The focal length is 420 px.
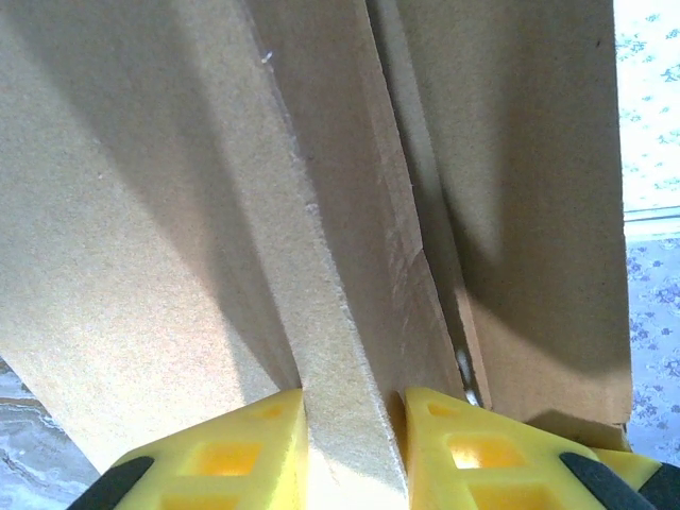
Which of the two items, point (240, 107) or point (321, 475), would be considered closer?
point (240, 107)

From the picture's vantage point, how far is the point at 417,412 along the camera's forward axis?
7.7 cm

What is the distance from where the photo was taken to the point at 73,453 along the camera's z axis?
0.179 meters

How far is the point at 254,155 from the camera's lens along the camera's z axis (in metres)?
0.065

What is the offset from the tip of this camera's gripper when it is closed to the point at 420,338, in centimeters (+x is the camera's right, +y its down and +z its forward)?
(1.9, -1.3, 1.9)

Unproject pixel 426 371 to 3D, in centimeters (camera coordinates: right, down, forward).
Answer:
(2.2, 3.2, 11.4)

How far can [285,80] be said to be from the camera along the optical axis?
0.199 feet

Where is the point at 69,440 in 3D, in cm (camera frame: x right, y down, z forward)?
(-11.9, 8.0, 17.9)

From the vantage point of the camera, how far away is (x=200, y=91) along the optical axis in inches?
2.42

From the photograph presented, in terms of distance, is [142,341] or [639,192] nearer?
[142,341]

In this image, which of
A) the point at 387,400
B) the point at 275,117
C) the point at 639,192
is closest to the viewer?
the point at 275,117

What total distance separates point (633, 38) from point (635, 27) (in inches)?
0.59

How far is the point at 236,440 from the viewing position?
2.75 inches

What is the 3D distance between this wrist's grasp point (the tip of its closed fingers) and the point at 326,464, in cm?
1.7

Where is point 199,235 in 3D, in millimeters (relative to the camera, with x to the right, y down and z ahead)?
(-28, -4, 79)

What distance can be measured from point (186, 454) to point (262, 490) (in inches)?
0.67

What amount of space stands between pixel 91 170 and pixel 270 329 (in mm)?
46

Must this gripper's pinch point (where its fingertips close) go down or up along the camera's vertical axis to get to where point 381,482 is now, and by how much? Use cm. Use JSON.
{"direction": "down", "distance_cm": 1.8}

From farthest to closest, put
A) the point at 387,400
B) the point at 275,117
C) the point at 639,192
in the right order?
the point at 639,192 > the point at 387,400 > the point at 275,117

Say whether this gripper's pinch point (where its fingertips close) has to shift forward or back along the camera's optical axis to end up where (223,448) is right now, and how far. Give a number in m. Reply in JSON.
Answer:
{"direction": "back", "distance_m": 0.023}

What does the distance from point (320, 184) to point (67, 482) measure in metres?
0.190

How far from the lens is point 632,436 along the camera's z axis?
60.8 cm

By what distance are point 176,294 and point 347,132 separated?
0.164ft

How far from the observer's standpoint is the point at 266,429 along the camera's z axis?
0.235ft

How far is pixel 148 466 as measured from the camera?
6.1 centimetres

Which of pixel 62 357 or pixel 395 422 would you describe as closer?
pixel 395 422

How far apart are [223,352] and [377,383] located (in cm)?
3.6
